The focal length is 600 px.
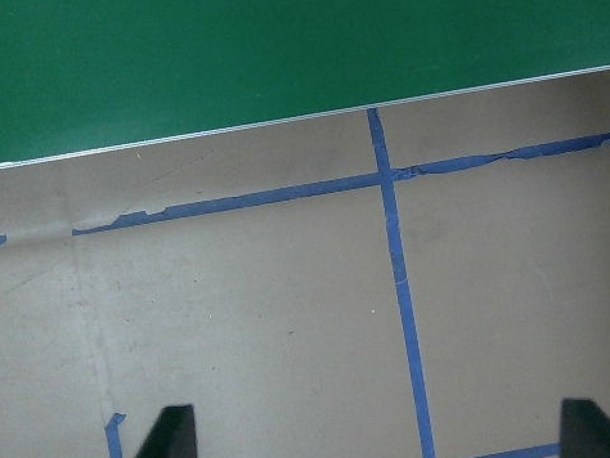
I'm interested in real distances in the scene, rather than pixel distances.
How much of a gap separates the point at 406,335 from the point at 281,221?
0.14 m

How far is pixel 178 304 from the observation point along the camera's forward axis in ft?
1.59

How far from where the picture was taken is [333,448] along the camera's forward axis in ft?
1.61

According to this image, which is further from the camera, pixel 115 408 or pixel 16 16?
pixel 115 408

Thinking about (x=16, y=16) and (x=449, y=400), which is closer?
(x=16, y=16)

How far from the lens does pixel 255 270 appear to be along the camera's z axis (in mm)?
480

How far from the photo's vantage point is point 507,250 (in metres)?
0.47

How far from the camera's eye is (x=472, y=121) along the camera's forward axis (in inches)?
18.35

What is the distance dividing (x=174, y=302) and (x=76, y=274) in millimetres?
80

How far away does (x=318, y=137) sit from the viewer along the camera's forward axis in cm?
47.0

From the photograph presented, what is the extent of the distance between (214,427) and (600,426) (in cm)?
40.7

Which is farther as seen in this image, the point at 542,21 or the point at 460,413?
the point at 460,413

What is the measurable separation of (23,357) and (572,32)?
479 mm

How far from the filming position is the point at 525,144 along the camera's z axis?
467 mm

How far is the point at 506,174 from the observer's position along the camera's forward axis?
1.539ft

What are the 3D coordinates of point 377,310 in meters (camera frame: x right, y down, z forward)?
(0.059, 0.066, 0.481)

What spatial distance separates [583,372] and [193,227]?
33.7 cm

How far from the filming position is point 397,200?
473 mm

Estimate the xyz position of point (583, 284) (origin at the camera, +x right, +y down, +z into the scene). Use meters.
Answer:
(0.226, 0.046, 0.476)

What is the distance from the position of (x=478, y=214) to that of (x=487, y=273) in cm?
4.9

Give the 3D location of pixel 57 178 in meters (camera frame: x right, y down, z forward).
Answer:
(-0.195, -0.040, 0.477)
